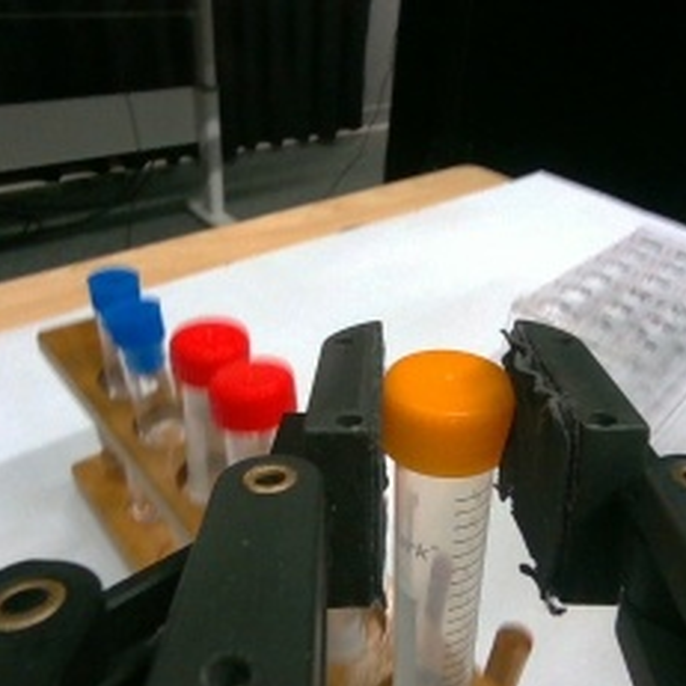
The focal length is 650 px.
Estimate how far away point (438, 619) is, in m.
0.101
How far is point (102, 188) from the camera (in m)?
2.124
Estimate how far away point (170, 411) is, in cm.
21.6
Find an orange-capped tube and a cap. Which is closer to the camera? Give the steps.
Orange-capped tube: at (443, 387), depth ≈ 8.7 cm
Cap: at (253, 384), depth ≈ 15.2 cm
Depths: 8.7 < 15.2
Closer to the camera: orange-capped tube
